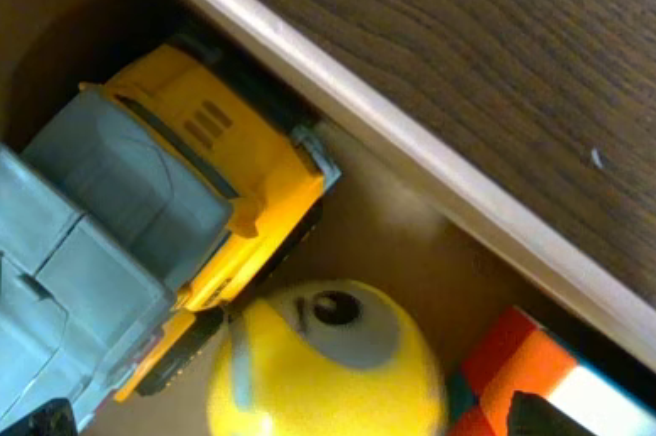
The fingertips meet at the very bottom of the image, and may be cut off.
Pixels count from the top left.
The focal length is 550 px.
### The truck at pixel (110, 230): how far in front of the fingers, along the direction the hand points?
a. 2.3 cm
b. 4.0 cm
a

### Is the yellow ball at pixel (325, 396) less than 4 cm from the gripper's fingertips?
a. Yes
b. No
a

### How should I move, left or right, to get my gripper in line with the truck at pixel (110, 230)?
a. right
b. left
b

